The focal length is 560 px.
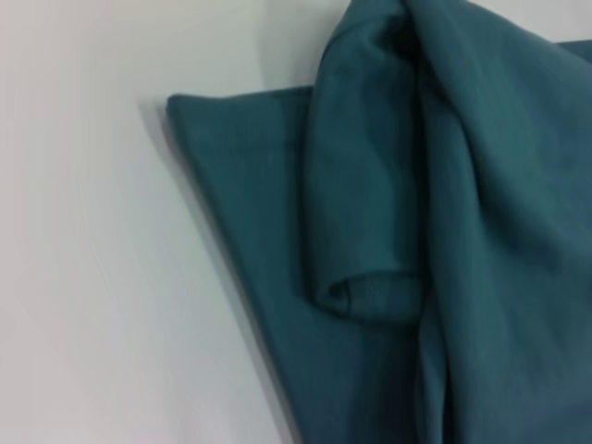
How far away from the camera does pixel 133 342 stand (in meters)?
0.177

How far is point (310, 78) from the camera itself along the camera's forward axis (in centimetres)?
25.1

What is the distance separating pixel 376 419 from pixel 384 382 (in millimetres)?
14

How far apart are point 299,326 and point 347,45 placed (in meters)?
0.124

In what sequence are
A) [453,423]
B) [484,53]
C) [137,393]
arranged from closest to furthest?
1. [137,393]
2. [453,423]
3. [484,53]

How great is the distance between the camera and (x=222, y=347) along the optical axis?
191 millimetres

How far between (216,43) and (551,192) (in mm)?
173

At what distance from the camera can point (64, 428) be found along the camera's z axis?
16.0 cm

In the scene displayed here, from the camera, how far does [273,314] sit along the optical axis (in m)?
0.207

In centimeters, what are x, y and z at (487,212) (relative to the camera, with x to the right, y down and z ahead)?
(8.6, -0.6, 24.7)

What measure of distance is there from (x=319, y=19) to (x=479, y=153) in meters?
0.096

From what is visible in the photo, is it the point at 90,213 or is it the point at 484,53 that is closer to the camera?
the point at 90,213

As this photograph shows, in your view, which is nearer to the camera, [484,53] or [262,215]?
[262,215]

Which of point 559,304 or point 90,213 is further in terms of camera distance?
point 559,304

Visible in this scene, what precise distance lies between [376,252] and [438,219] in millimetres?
34

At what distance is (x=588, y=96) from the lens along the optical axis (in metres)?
0.300

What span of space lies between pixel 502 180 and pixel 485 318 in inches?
2.44

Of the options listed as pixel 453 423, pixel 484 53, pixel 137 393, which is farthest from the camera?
pixel 484 53

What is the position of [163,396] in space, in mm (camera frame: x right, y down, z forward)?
(-39, 53, 175)

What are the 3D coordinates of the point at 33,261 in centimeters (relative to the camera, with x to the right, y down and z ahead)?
(-7.7, 1.1, 17.1)

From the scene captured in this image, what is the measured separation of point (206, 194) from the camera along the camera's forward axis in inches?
8.31

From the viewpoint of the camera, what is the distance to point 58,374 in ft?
0.539

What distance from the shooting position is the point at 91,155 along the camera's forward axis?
0.191m
